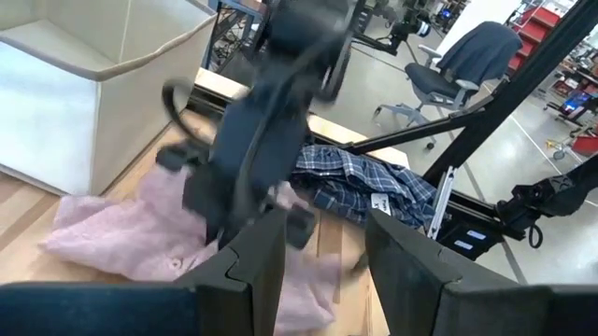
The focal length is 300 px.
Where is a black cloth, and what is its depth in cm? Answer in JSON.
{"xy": [476, 60], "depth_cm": 262.8}
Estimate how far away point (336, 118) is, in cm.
286.5
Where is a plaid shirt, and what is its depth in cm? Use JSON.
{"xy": [346, 176], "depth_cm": 50.7}
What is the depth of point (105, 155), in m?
0.360
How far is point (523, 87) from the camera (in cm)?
50.0
